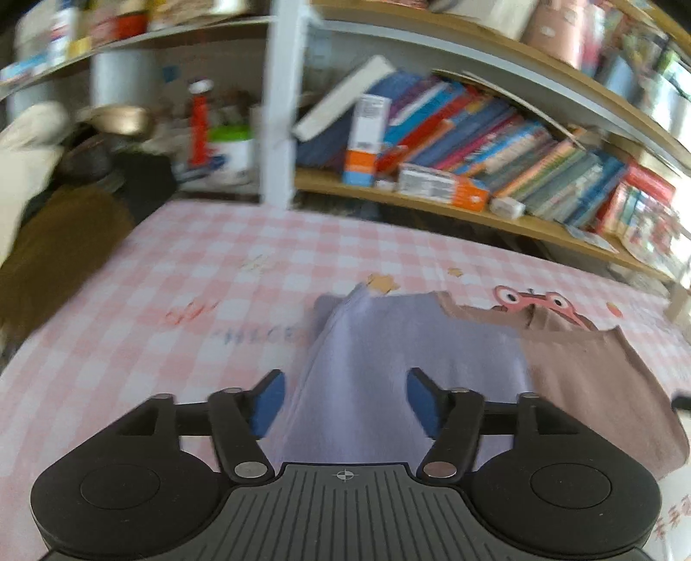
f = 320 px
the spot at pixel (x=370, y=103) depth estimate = 40 cm
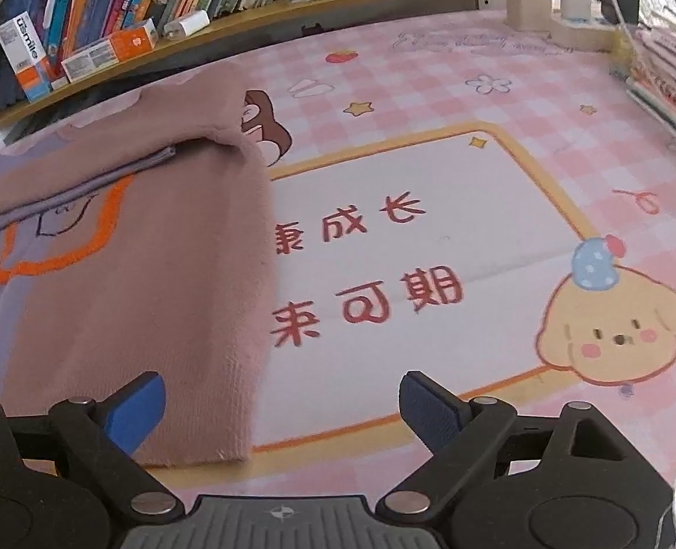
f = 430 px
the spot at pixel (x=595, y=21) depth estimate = 38 cm
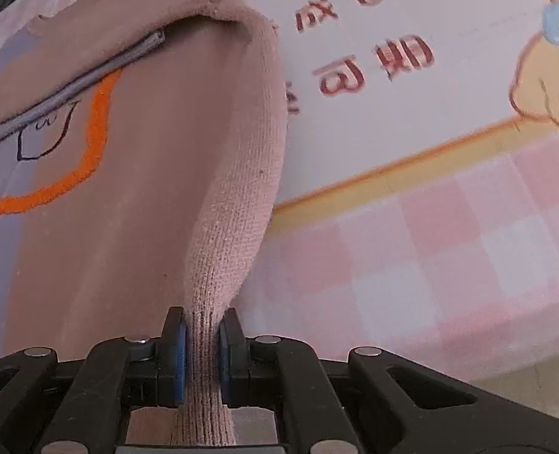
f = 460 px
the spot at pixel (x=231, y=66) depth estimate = 23 cm
